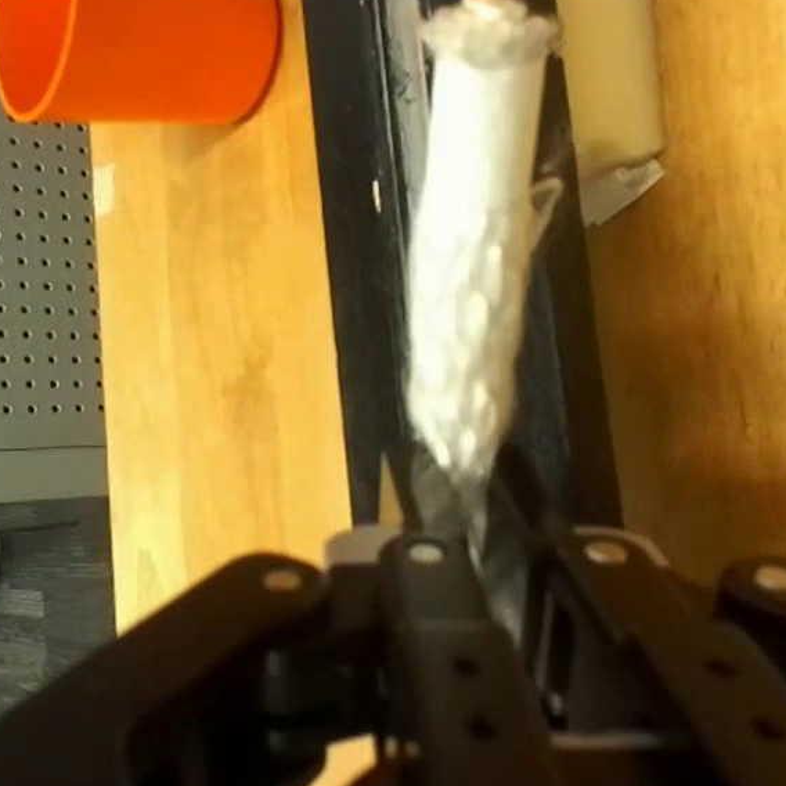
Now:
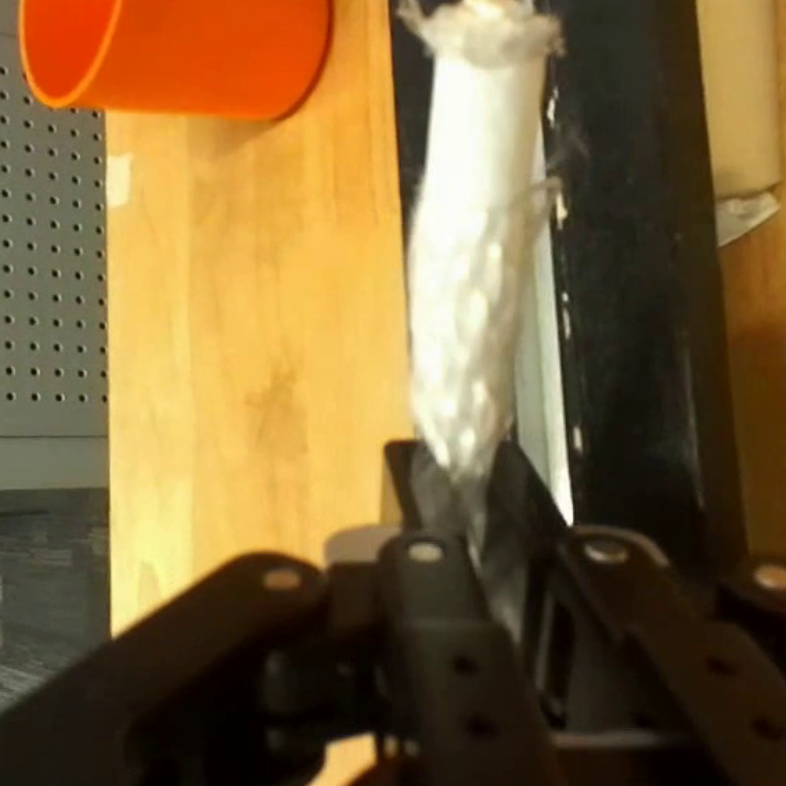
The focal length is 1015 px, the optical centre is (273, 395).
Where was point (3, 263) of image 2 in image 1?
[19, 280]
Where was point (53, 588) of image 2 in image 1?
[91, 601]
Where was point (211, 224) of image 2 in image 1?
[185, 226]
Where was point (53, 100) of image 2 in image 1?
[21, 117]
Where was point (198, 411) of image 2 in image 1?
[182, 403]
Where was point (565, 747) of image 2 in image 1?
on the gripper
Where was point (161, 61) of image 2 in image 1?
[117, 74]
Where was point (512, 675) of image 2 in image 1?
on the gripper
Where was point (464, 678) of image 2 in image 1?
on the gripper
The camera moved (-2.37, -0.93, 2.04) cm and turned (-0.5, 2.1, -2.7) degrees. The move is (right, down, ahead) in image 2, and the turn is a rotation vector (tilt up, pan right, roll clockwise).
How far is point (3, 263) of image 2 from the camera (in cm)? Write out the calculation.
Same point in image 1: (19, 280)
Lens distortion: small
Corrected for the turn = (19, 280) rotated by (0.5, -2.1, 2.7) degrees = (-15, 257)
Disparity in x = -15 - 3 = -18 px
Pixels from centre = -15 - 273 = -288 px
Depth = (focal length * move right - pixels from centre * move ahead) / disparity = (1015 * (-2.37) - (-288) * 2.04) / (-18) = (-2405.55 - (-587.52)) / (-18) = -1818.03 / (-18) = 101.0 cm
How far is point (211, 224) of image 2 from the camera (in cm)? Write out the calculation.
Same point in image 1: (185, 226)
Lens distortion: small
Corrected for the turn = (185, 226) rotated by (0.5, -2.1, 2.7) degrees = (156, 211)
Disparity in x = 156 - 211 = -55 px
Pixels from centre = 156 - 273 = -117 px
Depth = (focal length * move right - pixels from centre * move ahead) / disparity = (1015 * (-2.37) - (-117) * 2.04) / (-55) = (-2405.55 - (-238.68)) / (-55) = -2166.87 / (-55) = 39.4 cm
